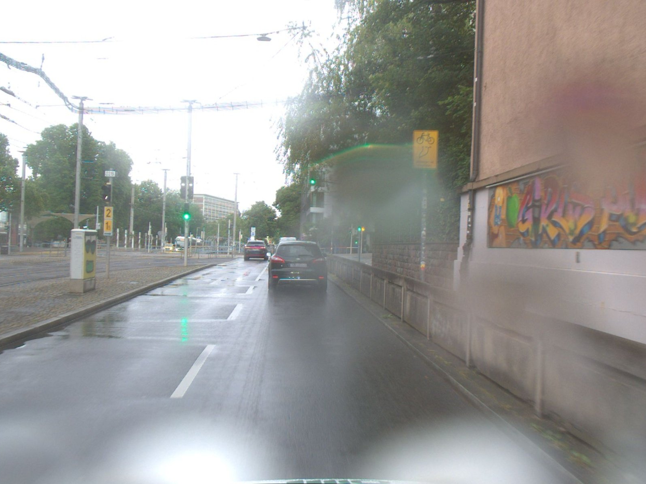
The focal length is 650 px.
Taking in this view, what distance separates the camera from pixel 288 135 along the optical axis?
3084cm

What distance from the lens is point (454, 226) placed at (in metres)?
17.4

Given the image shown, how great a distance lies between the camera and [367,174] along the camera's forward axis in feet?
98.5

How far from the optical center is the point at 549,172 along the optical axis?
10.5 m

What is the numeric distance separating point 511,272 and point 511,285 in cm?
76

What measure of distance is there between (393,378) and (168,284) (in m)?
15.6

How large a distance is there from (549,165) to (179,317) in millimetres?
7551

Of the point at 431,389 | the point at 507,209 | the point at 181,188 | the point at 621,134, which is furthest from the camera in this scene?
the point at 181,188

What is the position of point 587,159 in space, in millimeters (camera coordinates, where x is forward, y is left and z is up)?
(9458, -3790, 1134)

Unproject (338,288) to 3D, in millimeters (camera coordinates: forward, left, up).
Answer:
(22317, -540, -1508)

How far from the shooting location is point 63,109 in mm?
20912

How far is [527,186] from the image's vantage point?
11.5 m

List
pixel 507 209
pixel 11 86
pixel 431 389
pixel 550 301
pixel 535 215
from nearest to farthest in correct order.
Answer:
1. pixel 431 389
2. pixel 550 301
3. pixel 535 215
4. pixel 507 209
5. pixel 11 86

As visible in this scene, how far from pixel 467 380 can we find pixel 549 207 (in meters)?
4.53

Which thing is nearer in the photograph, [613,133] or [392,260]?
[613,133]

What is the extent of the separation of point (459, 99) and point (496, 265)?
5.93 metres

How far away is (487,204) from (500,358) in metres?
7.75

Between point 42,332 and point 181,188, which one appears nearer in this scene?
point 42,332

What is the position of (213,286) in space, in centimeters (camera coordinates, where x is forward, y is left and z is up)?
(2206, 371, -144)

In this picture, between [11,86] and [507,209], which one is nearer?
[507,209]

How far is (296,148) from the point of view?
103ft

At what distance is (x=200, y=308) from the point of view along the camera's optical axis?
48.2ft

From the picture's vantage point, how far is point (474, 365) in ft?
24.8
